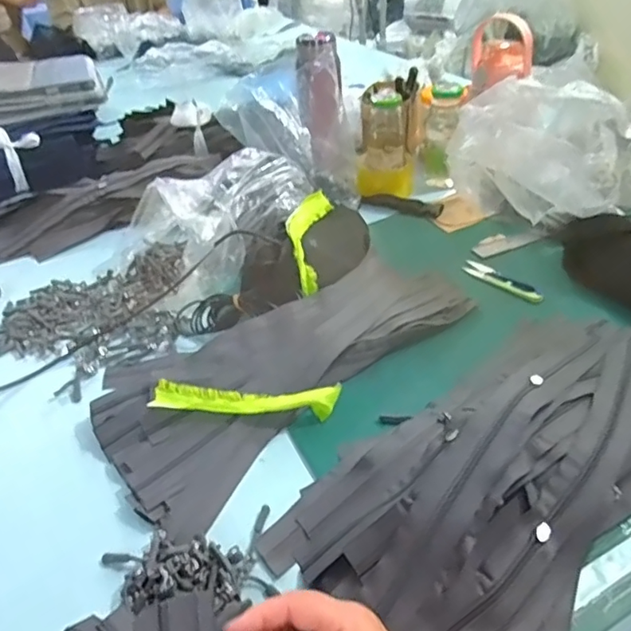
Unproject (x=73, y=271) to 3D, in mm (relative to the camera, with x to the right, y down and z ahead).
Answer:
(-371, -68, 826)

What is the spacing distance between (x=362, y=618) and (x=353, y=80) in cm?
120.4

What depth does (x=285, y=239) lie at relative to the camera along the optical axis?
68.0 cm

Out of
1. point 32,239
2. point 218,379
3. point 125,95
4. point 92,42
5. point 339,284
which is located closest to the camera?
point 218,379

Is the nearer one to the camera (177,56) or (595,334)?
(595,334)

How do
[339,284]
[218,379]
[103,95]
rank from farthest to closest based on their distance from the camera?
1. [103,95]
2. [339,284]
3. [218,379]

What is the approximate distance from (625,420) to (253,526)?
0.34 m

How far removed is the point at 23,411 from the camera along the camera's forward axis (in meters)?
0.60

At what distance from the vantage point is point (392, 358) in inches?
24.73

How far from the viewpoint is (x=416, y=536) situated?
15.86 inches

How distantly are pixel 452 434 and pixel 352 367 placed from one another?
15.5cm

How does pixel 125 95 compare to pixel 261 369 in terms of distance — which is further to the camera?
pixel 125 95

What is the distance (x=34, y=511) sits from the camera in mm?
495

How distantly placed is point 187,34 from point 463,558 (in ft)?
5.78

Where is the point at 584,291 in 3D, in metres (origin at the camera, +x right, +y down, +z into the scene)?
(0.346, -0.030, 0.692)

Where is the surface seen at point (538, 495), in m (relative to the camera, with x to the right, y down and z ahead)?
(0.171, 0.138, 0.413)

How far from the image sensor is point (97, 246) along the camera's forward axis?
2.830 feet

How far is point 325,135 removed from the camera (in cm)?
90.0

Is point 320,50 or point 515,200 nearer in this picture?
point 515,200

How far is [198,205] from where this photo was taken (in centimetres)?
71.8

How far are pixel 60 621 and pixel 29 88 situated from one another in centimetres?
116.5

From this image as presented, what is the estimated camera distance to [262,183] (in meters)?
0.81

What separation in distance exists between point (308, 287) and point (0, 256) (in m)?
0.55
